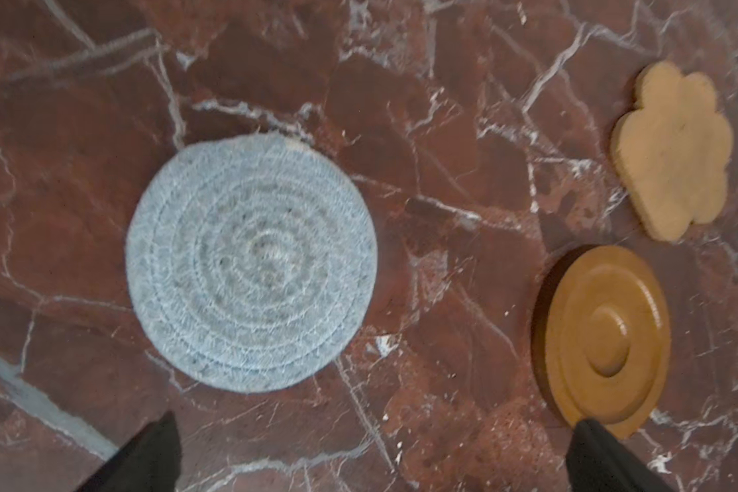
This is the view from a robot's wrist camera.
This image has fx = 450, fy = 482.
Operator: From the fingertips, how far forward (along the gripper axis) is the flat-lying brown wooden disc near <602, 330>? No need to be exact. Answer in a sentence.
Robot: Along the gripper's pointing direction, the flat-lying brown wooden disc near <602, 330> lies ahead of the fingertips by 0.15 m.
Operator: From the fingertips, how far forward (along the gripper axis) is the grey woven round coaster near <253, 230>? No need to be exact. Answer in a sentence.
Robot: Along the gripper's pointing direction, the grey woven round coaster near <253, 230> lies ahead of the fingertips by 0.11 m.
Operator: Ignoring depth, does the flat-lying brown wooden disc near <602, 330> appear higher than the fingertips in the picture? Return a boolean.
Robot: True.
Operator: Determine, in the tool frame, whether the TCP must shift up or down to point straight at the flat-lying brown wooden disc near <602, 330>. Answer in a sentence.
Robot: In the gripper's own frame, pointing straight at the flat-lying brown wooden disc near <602, 330> requires the gripper to move down.
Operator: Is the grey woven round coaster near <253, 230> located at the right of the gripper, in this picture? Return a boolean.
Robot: False
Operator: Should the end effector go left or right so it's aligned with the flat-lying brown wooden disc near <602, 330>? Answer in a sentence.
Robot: With respect to the fingers, the flat-lying brown wooden disc near <602, 330> is located on the right.
